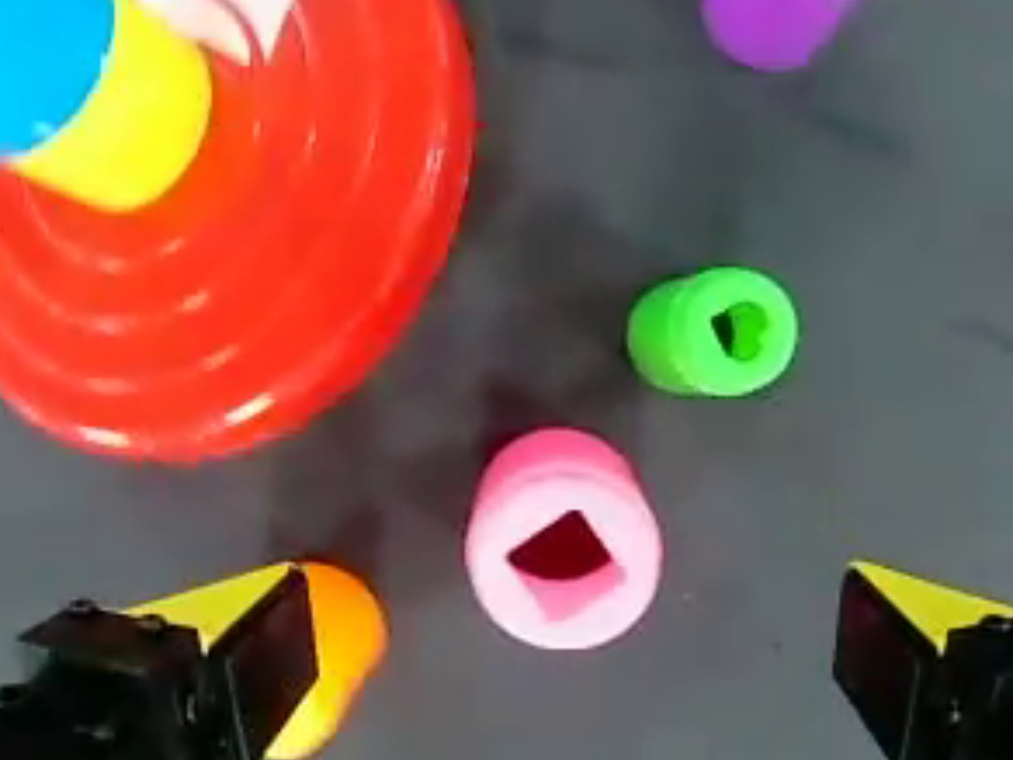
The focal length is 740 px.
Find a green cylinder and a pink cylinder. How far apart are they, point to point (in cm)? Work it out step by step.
Green cylinder: pixel (705, 334), depth ≈ 13.3 cm
Pink cylinder: pixel (560, 497), depth ≈ 12.8 cm
Gap across the image ≈ 3.9 cm
Depth gap = 13.3 - 12.8 = 0.5 cm
Total distance = √(gap across the image² + depth gap²) = √(3.9² + 0.5²) = 3.9 cm
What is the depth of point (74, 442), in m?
0.16
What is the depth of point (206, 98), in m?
0.15
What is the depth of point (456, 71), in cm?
16.9
